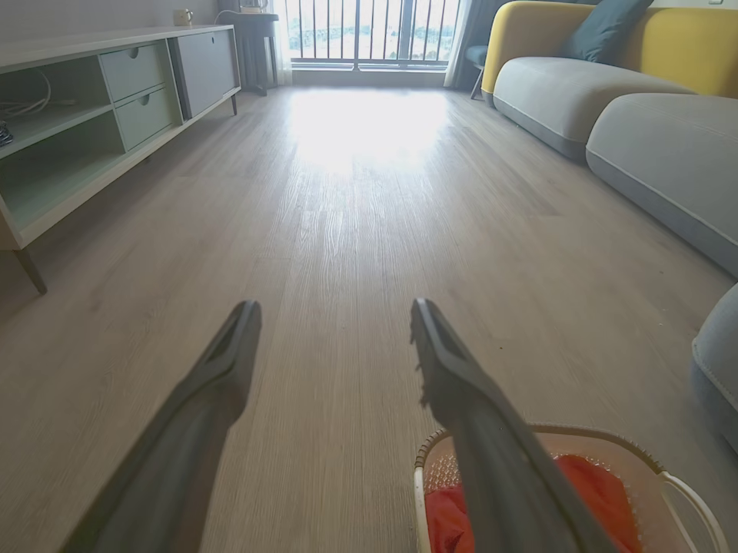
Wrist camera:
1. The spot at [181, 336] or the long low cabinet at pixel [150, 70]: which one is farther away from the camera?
long low cabinet at pixel [150, 70]
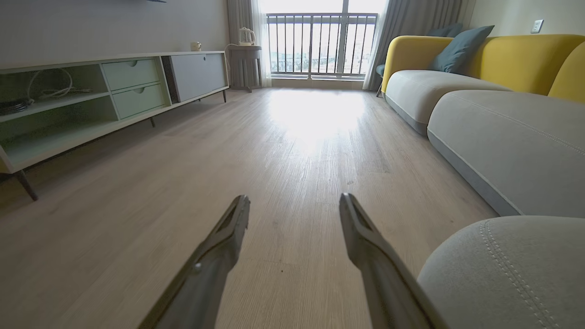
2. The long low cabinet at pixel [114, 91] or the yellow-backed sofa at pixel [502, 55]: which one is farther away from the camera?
yellow-backed sofa
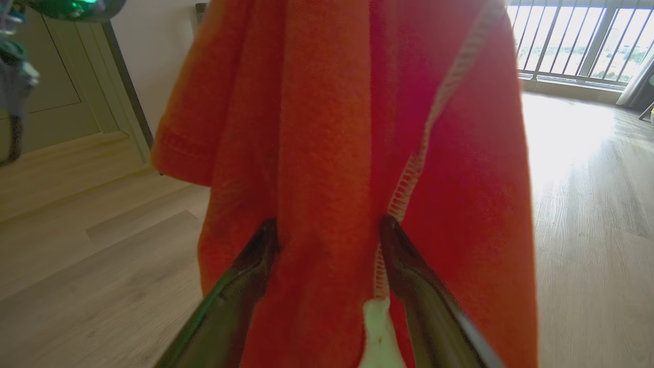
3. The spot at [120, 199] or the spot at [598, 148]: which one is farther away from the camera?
spot at [598, 148]
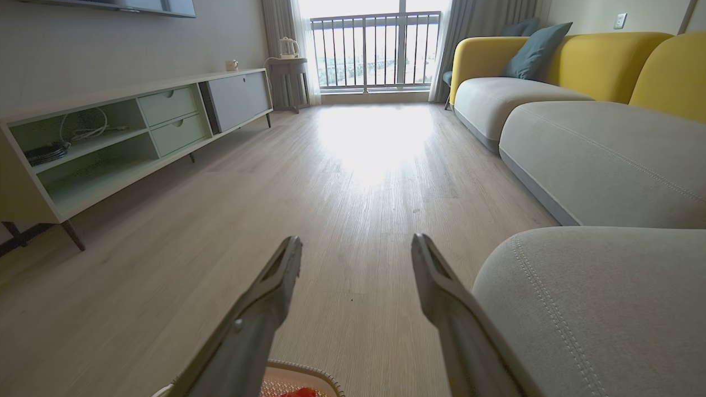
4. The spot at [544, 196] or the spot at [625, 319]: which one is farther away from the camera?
spot at [544, 196]
